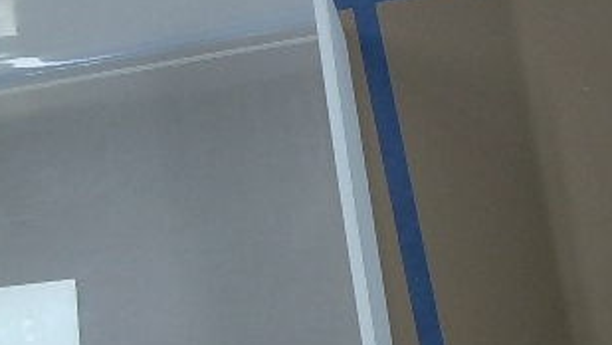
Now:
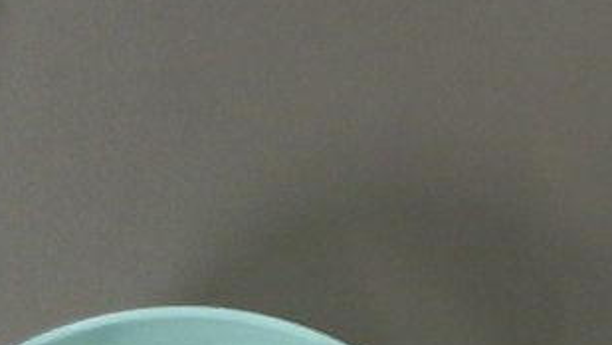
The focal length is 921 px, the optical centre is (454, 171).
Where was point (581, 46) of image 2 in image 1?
out of view
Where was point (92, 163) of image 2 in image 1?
out of view
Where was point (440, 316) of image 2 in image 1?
out of view
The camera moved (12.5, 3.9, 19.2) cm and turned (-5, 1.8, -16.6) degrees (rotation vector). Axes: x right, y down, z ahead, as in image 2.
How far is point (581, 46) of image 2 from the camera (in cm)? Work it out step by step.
Match in image 1: out of view, so can't triangulate
Depth by eye ≈ 18.9 cm
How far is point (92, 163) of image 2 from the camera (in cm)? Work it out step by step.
Match in image 1: out of view, so can't triangulate
Depth by eye ≈ 18.8 cm
